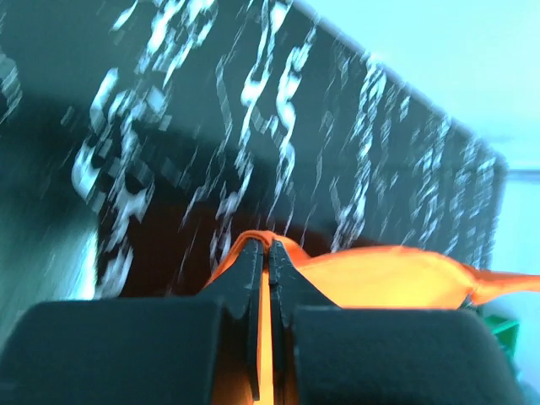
Question: Now determine: the point at (431, 95) or the point at (310, 49), which is farther from the camera?
Answer: the point at (431, 95)

Question: How far apart are the point at (332, 99) and the point at (431, 95) in real space, point to point? A rough figure will do.
Answer: 8 inches

Question: Work out how far the point at (444, 221) is from the camera's viewpoint. A rough figure will do.
Answer: 23 inches

Question: Is it more than 20 inches from the camera to the point at (332, 99)?
Answer: no

Question: Now determine: the point at (146, 170) or the point at (359, 238), which is farther from the camera?
Answer: the point at (359, 238)

